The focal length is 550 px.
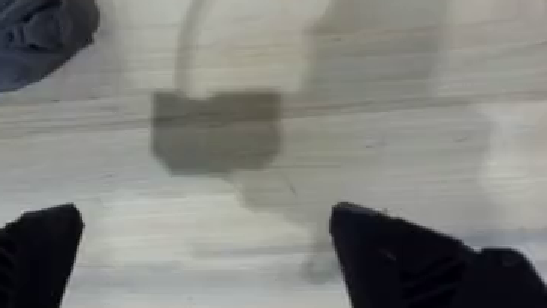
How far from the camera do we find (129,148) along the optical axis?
0.340 meters

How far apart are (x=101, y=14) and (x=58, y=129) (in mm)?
77

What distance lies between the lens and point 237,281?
36.3 cm

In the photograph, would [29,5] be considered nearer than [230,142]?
Yes

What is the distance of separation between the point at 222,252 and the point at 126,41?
147mm

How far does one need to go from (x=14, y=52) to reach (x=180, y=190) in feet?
0.435

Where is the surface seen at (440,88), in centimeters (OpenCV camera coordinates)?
(9.3, -3.7, 33.0)

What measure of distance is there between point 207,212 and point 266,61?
0.102 m

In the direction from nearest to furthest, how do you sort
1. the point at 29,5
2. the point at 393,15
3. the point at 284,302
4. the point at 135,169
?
1. the point at 29,5
2. the point at 393,15
3. the point at 135,169
4. the point at 284,302

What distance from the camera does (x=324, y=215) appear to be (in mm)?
350

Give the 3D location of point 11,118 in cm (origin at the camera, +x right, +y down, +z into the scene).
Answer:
(-16.6, -2.3, 33.5)

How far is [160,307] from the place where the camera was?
0.369m

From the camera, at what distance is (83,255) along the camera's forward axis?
0.359m

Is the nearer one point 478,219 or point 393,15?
point 393,15

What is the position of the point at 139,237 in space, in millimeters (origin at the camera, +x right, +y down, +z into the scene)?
(-88, 55, 356)

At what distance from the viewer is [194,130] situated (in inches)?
13.26

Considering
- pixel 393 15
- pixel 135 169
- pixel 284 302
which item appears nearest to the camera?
pixel 393 15

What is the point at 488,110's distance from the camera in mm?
333

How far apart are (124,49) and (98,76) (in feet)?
0.077

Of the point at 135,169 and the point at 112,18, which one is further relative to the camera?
the point at 135,169

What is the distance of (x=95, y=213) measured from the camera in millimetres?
352

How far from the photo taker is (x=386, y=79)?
32.8cm

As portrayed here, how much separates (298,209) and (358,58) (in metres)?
0.098
